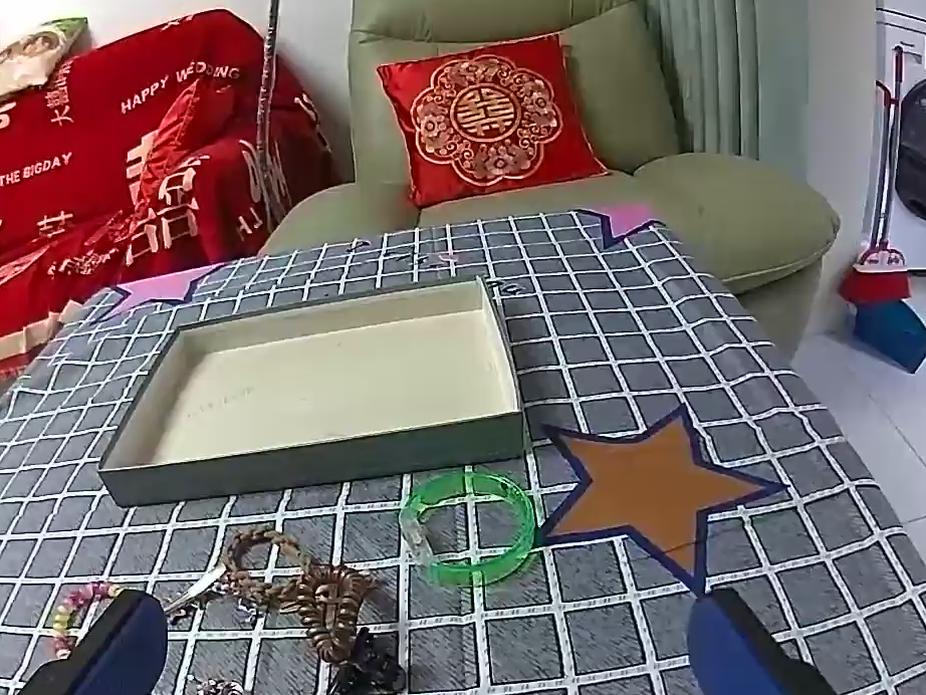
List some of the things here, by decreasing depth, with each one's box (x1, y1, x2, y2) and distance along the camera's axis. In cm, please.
1. red cushion: [131, 76, 236, 206], 119.2 cm
2. red cushion: [379, 35, 606, 208], 115.6 cm
3. green bracelet: [399, 471, 536, 586], 37.3 cm

